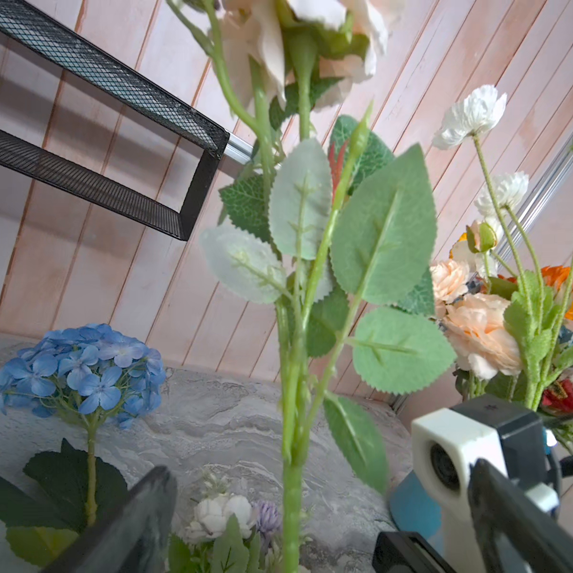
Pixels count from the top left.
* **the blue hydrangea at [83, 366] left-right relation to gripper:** Left.
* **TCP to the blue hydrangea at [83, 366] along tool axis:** 0.210 m.
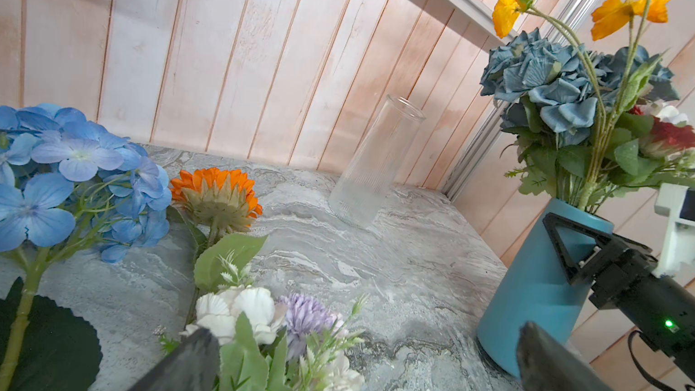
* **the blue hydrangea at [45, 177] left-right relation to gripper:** Left.
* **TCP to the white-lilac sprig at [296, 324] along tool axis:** 0.096 m.
